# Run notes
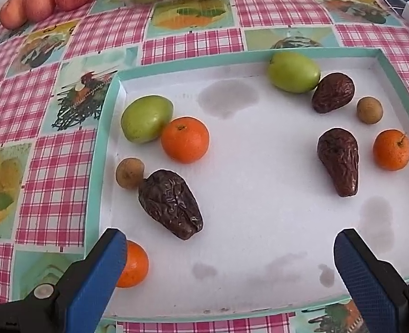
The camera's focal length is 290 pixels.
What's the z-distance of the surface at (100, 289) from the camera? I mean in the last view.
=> 8.7 cm
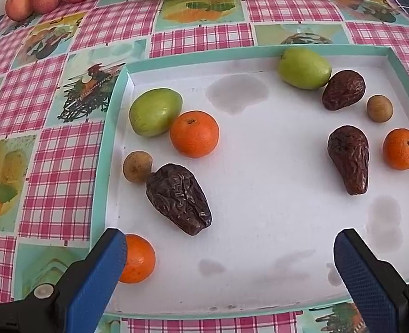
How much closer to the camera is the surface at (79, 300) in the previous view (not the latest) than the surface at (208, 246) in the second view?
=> 13.4 cm
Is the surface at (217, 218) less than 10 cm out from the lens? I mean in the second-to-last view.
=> no
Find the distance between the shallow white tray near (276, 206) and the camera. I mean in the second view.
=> 21.3 cm
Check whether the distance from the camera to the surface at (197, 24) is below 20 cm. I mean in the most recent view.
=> no
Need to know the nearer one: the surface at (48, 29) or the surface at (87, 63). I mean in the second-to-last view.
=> the surface at (87, 63)
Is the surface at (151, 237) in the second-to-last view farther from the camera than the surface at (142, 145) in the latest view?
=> no
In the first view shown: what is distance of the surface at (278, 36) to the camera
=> 30.8 cm
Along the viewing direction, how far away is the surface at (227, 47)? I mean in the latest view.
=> 30.4 cm
